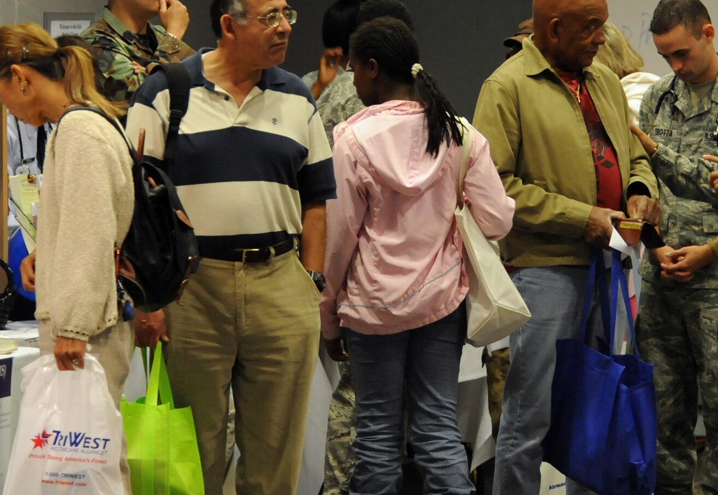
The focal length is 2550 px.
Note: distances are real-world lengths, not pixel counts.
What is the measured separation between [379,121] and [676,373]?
1873 millimetres

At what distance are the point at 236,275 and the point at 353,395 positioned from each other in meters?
2.25

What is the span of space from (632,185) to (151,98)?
170 centimetres

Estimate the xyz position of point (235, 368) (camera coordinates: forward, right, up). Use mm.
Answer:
(6175, -300, -294)

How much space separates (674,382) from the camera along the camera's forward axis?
7.97 meters

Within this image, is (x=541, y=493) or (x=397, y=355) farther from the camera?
(x=541, y=493)

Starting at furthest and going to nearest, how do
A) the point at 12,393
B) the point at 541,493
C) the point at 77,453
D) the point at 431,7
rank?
the point at 431,7 → the point at 541,493 → the point at 12,393 → the point at 77,453

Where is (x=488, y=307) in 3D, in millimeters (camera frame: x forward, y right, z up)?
(6417, 325, -150)

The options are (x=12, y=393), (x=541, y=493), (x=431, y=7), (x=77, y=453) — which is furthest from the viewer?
(x=431, y=7)

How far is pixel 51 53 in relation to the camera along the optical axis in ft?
18.6

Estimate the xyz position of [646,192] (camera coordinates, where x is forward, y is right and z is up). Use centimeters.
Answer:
(702, 79, 15)

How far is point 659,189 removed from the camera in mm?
7863

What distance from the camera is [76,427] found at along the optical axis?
5.24 m

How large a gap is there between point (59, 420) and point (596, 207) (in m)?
2.01

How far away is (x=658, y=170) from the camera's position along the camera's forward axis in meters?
7.82

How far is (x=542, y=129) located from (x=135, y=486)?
67.2 inches

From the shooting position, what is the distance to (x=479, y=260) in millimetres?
6469

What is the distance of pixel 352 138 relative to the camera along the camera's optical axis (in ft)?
21.4

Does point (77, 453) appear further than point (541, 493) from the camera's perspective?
No

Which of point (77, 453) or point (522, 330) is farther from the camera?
point (522, 330)

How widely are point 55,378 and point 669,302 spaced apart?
302cm

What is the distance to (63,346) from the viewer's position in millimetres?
5288

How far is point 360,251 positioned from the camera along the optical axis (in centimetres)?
657
